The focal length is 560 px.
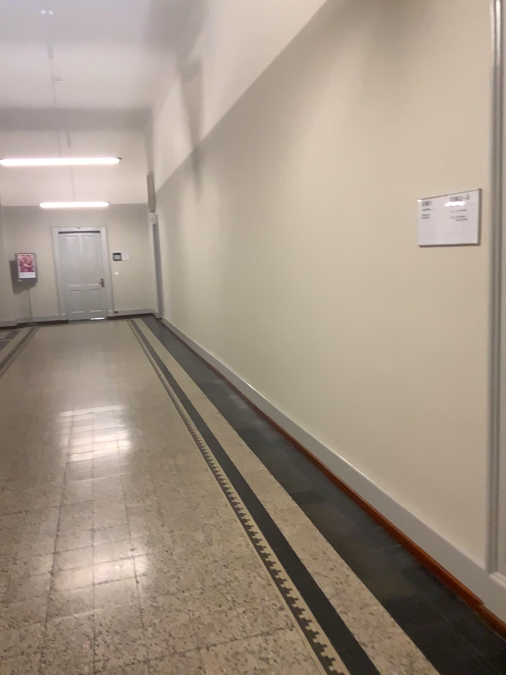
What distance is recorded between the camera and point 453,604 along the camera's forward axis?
7.86 ft

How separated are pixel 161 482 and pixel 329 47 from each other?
118 inches

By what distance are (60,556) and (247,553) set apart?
3.22 feet

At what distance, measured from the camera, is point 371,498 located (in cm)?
324

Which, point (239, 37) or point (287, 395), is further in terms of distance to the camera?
point (239, 37)

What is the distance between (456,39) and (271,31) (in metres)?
2.34

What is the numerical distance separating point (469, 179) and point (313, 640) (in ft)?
6.35

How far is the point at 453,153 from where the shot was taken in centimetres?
231

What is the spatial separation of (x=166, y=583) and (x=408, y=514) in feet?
4.10

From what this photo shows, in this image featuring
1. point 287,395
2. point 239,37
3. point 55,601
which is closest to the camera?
point 55,601

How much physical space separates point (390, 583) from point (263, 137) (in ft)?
11.9

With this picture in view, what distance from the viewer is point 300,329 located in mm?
4164

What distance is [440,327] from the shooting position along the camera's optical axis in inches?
98.7

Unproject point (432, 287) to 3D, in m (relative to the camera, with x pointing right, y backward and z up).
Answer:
(0.82, -2.55, 0.19)

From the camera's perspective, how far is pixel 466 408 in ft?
7.74

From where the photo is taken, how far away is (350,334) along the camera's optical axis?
3.39 meters

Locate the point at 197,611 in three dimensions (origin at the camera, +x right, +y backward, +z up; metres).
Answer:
(-0.24, -2.43, -1.22)

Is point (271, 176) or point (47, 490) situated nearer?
point (47, 490)

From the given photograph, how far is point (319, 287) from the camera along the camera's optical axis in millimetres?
3791

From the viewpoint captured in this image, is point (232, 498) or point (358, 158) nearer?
point (358, 158)

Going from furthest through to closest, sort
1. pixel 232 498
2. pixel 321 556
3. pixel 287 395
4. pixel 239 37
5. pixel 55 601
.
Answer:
pixel 239 37 → pixel 287 395 → pixel 232 498 → pixel 321 556 → pixel 55 601

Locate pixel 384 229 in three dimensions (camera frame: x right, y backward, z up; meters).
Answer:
(0.69, -2.91, 0.53)

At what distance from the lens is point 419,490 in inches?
109
